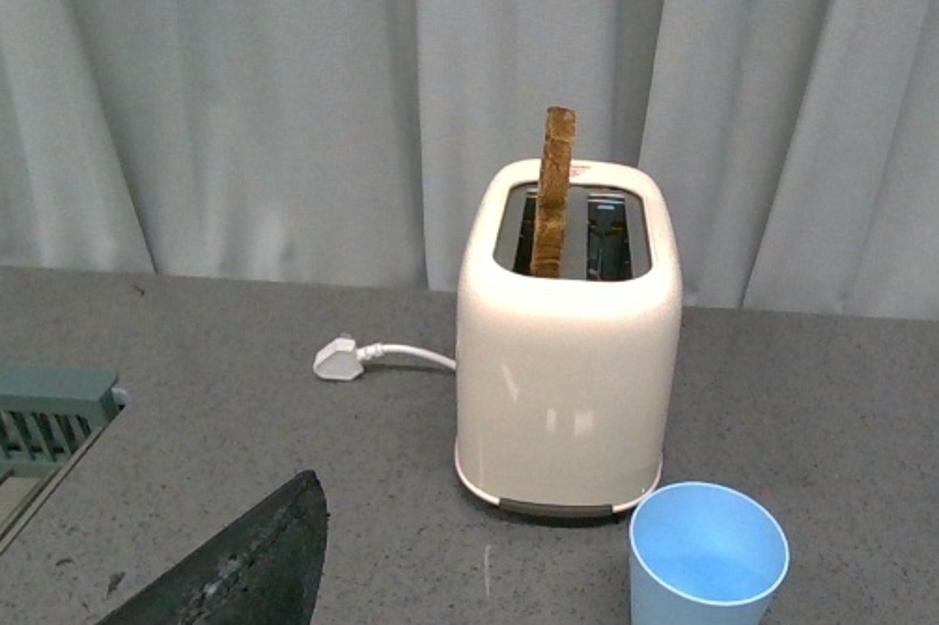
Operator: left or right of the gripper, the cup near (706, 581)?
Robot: Right.
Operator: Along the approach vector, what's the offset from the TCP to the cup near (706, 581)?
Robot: 8.6 in.
